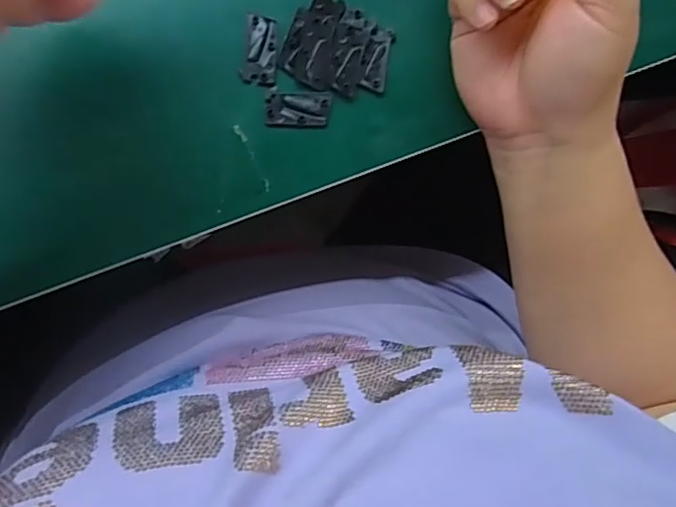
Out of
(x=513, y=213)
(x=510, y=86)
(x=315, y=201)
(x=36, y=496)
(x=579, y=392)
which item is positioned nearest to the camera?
(x=36, y=496)

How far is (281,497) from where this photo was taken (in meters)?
0.195

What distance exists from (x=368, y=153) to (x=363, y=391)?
0.429 feet

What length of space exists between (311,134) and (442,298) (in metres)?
0.183

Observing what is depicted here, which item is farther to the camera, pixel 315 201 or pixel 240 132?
pixel 315 201

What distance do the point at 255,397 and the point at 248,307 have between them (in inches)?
4.69

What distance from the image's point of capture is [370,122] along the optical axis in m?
0.304

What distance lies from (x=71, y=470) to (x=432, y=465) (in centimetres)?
13.0

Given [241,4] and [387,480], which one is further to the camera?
[241,4]

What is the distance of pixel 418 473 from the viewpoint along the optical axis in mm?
204

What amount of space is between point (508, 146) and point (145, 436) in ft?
0.723

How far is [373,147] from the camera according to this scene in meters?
0.306

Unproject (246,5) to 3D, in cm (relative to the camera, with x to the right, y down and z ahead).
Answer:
(-4.6, -12.6, 28.8)

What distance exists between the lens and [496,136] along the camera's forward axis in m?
0.297

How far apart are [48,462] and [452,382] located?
0.156 m

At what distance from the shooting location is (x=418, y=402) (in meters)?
0.221

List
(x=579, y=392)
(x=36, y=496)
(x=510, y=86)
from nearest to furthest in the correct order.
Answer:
(x=36, y=496)
(x=579, y=392)
(x=510, y=86)

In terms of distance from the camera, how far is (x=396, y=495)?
0.198 meters

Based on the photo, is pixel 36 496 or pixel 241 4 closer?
pixel 36 496

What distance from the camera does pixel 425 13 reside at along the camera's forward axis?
0.993 ft

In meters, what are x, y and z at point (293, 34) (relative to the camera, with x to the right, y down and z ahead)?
(-0.023, -0.112, 0.291)

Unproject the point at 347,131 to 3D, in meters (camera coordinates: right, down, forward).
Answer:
(0.005, -0.065, 0.302)

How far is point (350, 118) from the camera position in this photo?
30.2 cm
